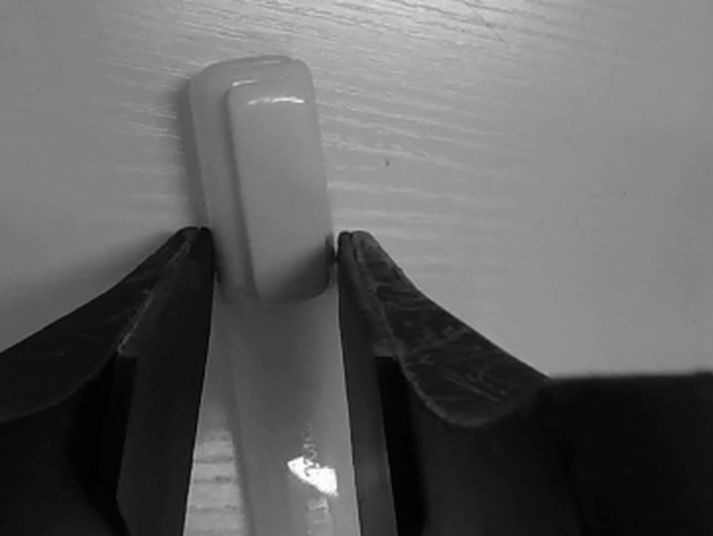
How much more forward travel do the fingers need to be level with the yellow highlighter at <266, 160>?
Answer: 0.6 cm
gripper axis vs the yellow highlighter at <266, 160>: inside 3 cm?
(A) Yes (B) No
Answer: A
